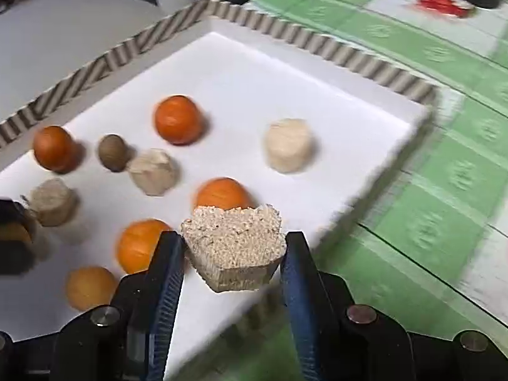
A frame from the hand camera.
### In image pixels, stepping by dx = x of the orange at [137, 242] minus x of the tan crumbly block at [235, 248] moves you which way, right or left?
left

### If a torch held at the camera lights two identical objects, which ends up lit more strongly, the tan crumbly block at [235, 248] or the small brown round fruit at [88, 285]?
the tan crumbly block

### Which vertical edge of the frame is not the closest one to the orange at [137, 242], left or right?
right

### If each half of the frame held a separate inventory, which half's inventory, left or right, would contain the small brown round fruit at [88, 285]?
left

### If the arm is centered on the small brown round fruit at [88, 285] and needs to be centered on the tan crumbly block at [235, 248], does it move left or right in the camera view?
right

